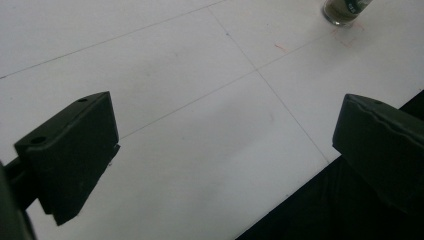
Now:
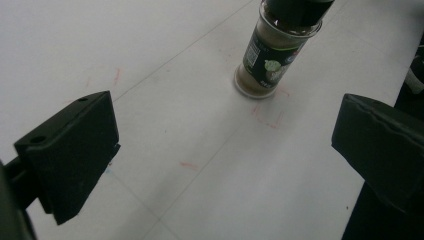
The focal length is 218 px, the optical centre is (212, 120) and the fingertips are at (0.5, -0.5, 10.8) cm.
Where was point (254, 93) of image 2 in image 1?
[337, 18]
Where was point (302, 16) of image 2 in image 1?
out of view
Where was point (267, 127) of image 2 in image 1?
[340, 44]
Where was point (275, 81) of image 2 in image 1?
[361, 7]
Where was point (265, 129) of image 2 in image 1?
[339, 44]
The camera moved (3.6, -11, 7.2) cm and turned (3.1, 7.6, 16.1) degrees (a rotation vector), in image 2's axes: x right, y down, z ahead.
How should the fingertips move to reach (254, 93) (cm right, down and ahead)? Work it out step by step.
In image 1: (337, 18)
Lens distortion: small
Without the rotation = (337, 18) rotated by (-3.1, -7.6, -16.1) degrees = (271, 13)
Shift in y = 13 − 93 = -80 px
Pixels from centre = 13 − 120 = -107 px
Depth = (focal length × move down − pixels from centre × move ahead) / shift = (218 × (-11) − (-107) × 7.2) / (-80) = (-2398 − (-770.4)) / (-80) = -1627.6 / (-80) = 20.3 cm
Right of the camera = (x − centre x) × depth / focal length = (254 − 212) × 20.3 / 218 = 3.9 cm
Down from the camera = (y − centre y) × depth / focal length = (93 − 120) × 20.3 / 218 = -2.5 cm
From the fingertips = (right, down, depth) − fingertips = (3.9, -2.5, 20.3) − (0.5, -0.5, 10.8) = (3.4, -2.0, 9.5) cm
Would the fingertips close on that exact spot? no
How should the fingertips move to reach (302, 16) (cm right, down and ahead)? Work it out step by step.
In image 1: out of view, so can't triangulate
Depth by eye ≈ 12.6 cm
Right of the camera = (x − centre x) × depth / focal length = (302 − 212) × 12.6 / 218 = 5.2 cm
Down from the camera = (y − centre y) × depth / focal length = (16 − 120) × 12.6 / 218 = -6.0 cm
From the fingertips = (right, down, depth) − fingertips = (5.2, -6.0, 12.6) − (0.5, -0.5, 10.8) = (4.7, -5.5, 1.8) cm
Would the fingertips close on that exact spot? no
